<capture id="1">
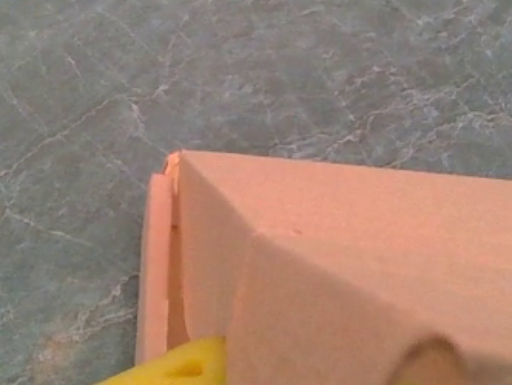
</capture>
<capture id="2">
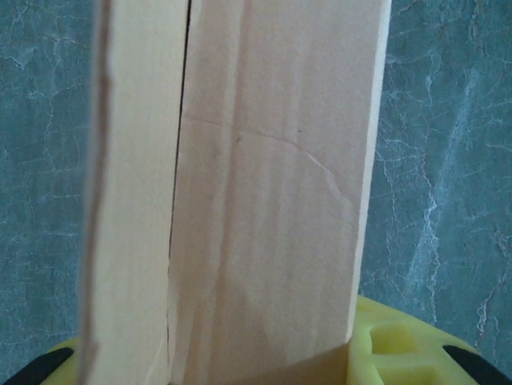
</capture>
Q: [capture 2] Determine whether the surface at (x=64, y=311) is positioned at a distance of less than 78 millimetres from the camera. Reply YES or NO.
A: NO
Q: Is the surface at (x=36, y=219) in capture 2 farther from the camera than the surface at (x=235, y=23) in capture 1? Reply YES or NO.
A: NO
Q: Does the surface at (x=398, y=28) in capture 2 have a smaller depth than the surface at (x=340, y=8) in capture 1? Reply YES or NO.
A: YES
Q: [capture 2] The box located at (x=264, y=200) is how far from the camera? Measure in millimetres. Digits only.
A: 61
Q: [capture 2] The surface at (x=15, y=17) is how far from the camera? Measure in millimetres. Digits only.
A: 174
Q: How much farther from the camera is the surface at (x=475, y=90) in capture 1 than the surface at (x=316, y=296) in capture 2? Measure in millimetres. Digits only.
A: 191
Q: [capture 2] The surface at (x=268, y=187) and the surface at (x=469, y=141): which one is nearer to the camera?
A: surface at (x=268, y=187)
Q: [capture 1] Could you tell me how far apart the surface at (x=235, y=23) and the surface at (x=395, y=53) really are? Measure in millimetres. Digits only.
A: 68
